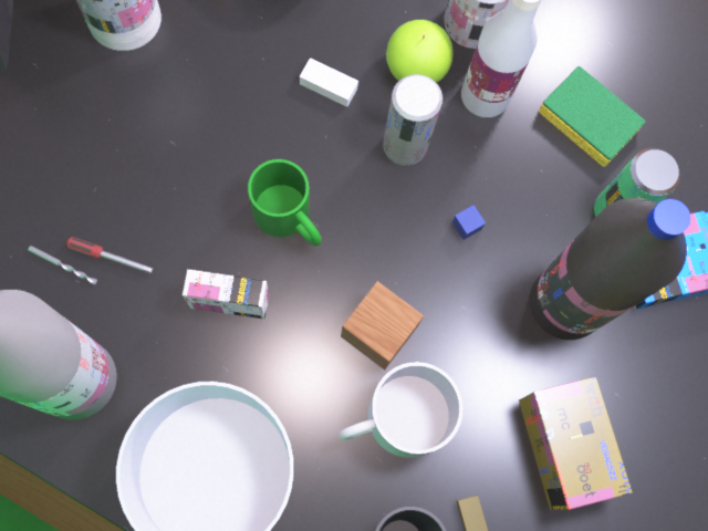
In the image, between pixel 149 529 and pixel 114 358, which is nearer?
pixel 149 529

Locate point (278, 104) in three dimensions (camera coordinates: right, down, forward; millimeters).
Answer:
(-91, -193, 1075)

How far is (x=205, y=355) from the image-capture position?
992mm

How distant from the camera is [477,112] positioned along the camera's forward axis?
1075 millimetres

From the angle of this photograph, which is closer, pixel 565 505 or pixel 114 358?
pixel 565 505

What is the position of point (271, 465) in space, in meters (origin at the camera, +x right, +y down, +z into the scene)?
(-0.088, 0.214, 0.960)

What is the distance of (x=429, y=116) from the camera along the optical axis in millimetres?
936

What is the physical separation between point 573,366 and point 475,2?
1.389ft

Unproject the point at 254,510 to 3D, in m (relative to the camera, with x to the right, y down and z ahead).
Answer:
(-0.104, 0.258, 0.947)

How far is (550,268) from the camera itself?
947 millimetres

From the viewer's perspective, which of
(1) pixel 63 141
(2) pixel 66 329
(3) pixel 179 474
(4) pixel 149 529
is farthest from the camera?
(1) pixel 63 141

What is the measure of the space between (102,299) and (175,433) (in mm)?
172

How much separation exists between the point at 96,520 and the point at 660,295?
1.239 meters

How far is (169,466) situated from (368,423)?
0.730ft

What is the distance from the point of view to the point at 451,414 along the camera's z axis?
3.149 feet

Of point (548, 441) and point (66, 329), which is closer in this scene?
point (66, 329)

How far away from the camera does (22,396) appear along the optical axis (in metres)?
0.776

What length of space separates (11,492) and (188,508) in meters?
0.989

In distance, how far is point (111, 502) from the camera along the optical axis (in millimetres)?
947

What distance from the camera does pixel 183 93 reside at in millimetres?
1073

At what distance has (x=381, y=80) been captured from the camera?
1089 millimetres

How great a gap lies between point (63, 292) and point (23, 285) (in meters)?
0.045

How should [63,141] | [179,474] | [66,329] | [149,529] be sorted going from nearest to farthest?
[66,329] < [149,529] < [179,474] < [63,141]
